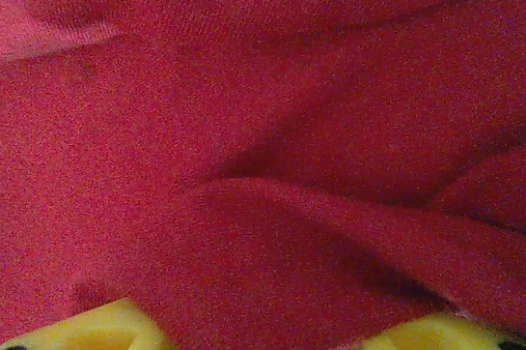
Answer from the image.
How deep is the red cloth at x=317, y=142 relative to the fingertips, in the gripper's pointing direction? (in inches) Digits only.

0.6

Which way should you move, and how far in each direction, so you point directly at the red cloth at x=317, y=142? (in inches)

right: 0.5, then up: 1.3

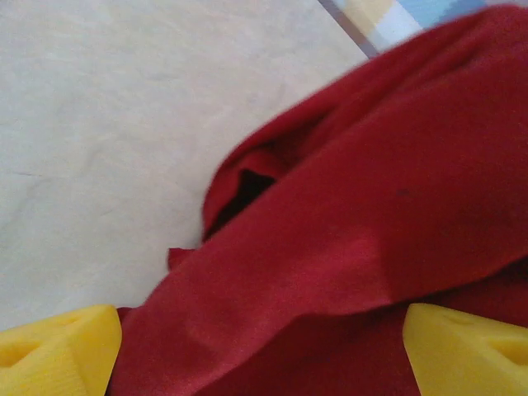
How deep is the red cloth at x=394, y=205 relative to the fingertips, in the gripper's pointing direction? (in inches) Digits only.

0.6

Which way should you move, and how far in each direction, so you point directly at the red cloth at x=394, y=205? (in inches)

right: 1.5, then up: 1.2

